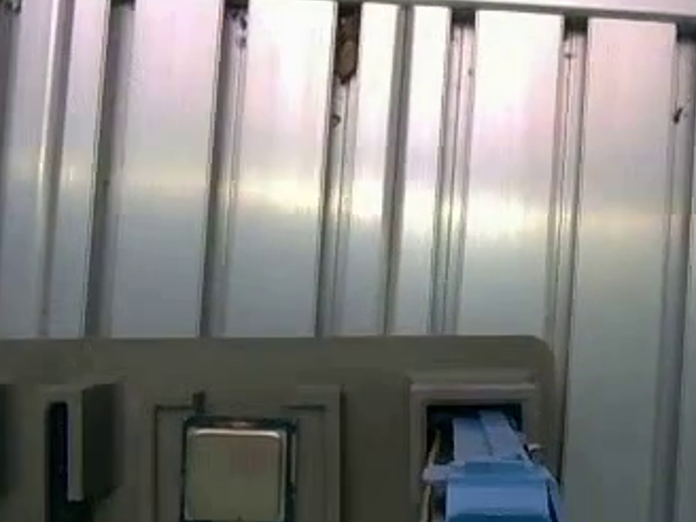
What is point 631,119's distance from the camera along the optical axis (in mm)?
287

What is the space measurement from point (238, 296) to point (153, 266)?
31 millimetres

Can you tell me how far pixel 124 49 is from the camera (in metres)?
0.315

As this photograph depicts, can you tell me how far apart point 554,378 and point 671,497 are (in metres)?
0.060

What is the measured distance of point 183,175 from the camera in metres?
0.304

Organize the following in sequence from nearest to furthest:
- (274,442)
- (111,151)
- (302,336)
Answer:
(274,442), (302,336), (111,151)

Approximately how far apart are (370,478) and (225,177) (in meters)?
0.116

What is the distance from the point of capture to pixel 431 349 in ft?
0.922

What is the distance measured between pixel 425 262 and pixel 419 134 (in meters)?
0.044

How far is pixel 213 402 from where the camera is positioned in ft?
0.932

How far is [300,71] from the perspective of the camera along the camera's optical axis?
302 millimetres

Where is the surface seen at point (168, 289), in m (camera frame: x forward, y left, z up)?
(0.301, 0.061, -0.010)

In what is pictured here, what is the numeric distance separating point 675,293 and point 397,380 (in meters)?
0.101

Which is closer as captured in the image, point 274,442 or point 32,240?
point 274,442

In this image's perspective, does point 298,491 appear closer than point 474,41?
Yes

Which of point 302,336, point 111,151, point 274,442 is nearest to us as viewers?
point 274,442

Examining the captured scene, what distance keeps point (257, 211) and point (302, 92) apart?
0.146 feet

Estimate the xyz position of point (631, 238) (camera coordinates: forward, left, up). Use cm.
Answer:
(28.4, -9.8, 0.8)

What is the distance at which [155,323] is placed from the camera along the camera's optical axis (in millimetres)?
300

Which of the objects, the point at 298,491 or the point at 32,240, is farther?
the point at 32,240

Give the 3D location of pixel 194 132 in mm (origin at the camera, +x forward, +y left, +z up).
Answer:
(305, 53, 45)

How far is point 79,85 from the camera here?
1.022 ft

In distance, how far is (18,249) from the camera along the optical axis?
31.0 centimetres
